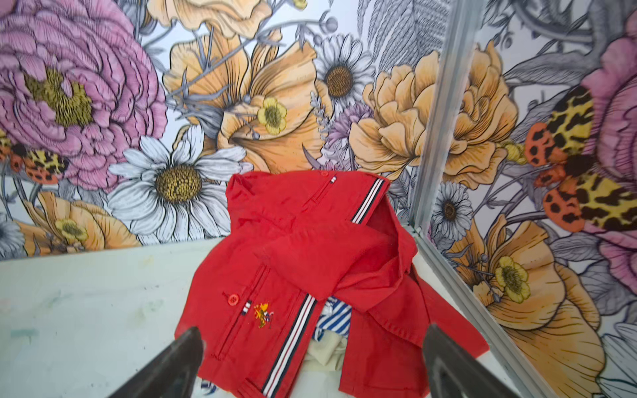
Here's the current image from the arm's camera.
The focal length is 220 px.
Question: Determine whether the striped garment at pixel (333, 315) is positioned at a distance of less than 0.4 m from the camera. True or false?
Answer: true

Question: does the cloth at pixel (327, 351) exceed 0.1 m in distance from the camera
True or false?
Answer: true

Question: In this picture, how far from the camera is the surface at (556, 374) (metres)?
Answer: 0.295 m

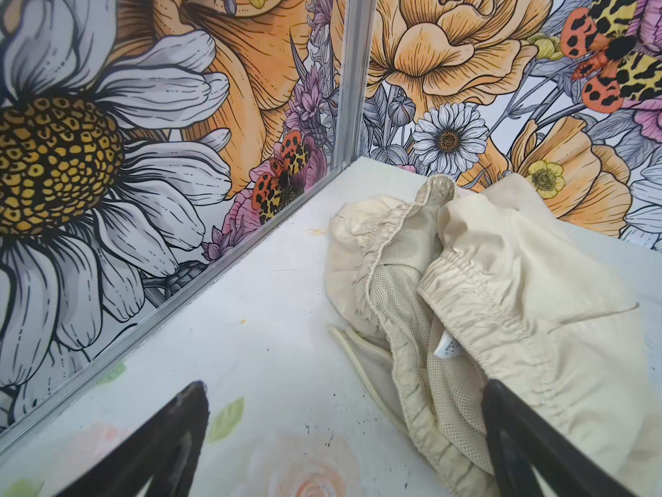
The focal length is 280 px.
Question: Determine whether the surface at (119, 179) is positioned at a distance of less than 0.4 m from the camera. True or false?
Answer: true

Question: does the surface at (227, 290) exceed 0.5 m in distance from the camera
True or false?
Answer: false

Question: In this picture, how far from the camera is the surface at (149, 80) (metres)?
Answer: 0.233 m

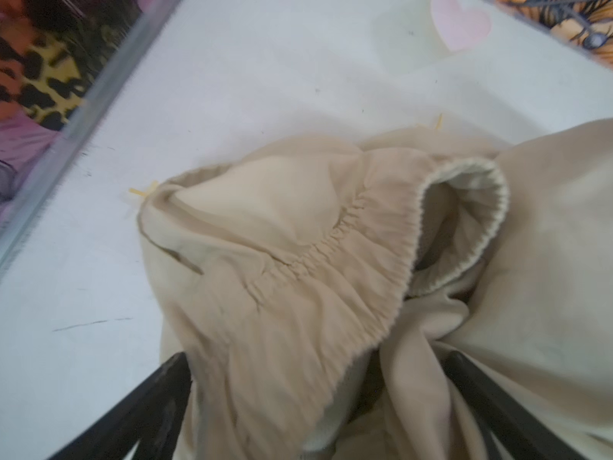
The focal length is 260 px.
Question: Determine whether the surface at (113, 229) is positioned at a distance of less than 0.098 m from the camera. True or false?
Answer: false

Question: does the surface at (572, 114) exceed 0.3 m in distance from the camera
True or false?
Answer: false

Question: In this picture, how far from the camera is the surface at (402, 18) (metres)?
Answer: 0.193 m

